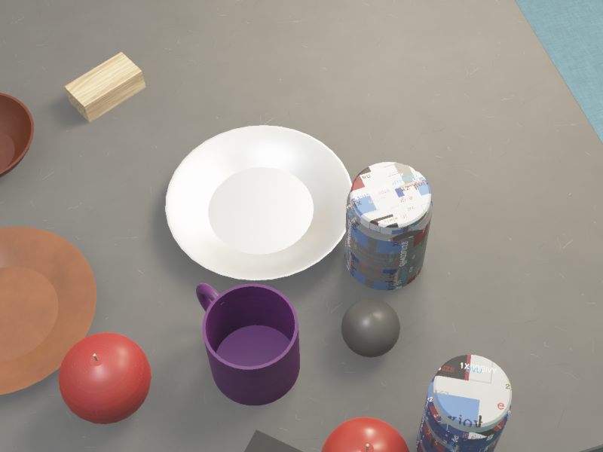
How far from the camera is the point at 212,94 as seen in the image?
3.610 feet

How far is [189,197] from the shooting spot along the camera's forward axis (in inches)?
39.50

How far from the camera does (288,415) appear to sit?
0.880 meters

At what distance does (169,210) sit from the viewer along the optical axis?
0.982 meters

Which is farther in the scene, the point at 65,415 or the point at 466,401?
the point at 65,415

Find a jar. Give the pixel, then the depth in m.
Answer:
[387, 225], 0.853 m

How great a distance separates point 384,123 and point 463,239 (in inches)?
6.89

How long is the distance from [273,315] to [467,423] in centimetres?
24.2

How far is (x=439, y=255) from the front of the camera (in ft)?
3.191

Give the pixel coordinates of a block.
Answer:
(105, 87)

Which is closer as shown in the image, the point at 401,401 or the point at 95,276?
the point at 401,401

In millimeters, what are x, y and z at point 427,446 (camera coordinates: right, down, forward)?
(109, 190, 805)

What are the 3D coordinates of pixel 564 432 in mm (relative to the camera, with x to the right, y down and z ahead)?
(244, 192, 865)

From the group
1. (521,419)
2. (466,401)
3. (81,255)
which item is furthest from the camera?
(81,255)

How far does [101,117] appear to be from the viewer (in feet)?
3.559

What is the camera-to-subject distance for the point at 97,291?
957 millimetres

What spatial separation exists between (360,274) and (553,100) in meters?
0.339

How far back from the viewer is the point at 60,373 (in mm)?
844

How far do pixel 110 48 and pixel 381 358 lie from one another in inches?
20.58
